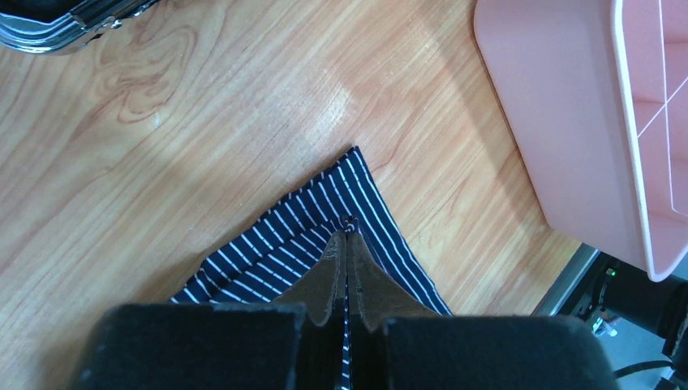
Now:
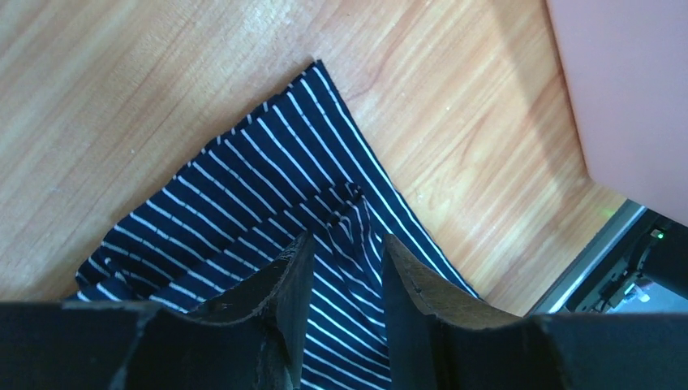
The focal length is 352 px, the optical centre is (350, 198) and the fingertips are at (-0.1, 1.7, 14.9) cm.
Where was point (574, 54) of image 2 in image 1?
[524, 138]
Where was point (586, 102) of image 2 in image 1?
[536, 169]
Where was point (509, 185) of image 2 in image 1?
[487, 230]
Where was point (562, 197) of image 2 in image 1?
[529, 240]
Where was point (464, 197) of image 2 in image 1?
[454, 239]
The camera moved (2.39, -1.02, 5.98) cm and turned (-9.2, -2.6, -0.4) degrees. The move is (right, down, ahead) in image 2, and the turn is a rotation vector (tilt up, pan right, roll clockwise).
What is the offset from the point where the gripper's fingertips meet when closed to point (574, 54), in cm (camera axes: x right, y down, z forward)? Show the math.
Same point in image 1: (524, 138)
Lens distortion: small
Corrected for the turn = (524, 138) rotated by (9.2, 2.6, 0.4) degrees = (553, 77)
Parallax in y = 77 - 54 = 23 px
Pixels from centre = 77 - 198 = -121 px
Depth = (focal length * move down - pixels from centre * move ahead) / parallax = (352 * (-1.02) - (-121) * 5.98) / 23 = (-359.04 - (-723.58)) / 23 = 364.54 / 23 = 15.8 cm
Right of the camera ≈ 10.2 cm
Down from the camera ≈ -6.6 cm
From the fingertips = (right, down, depth) - fingertips = (10.2, -6.6, 15.8) - (-0.1, 1.7, 14.9) = (10.3, -8.3, 0.9) cm
Would the fingertips close on that exact spot? no
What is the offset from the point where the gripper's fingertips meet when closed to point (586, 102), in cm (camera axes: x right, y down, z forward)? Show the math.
Same point in image 1: (536, 169)
Lens distortion: small
Corrected for the turn = (536, 169) rotated by (9.2, 2.6, 0.4) degrees = (563, 111)
Parallax in x = 563 - 586 = -23 px
Pixels from centre = 563 - 350 = 213 px
Depth = (focal length * move right - pixels from centre * move ahead) / parallax = (352 * 2.39 - 213 * 5.98) / (-23) = (841.28 - 1273.74) / (-23) = -432.46 / (-23) = 18.8 cm
Right of the camera ≈ 12.8 cm
Down from the camera ≈ -5.1 cm
From the fingertips = (right, down, depth) - fingertips = (12.8, -5.1, 18.8) - (-0.1, 1.7, 14.9) = (12.9, -6.8, 3.9) cm
Would the fingertips close on that exact spot? no
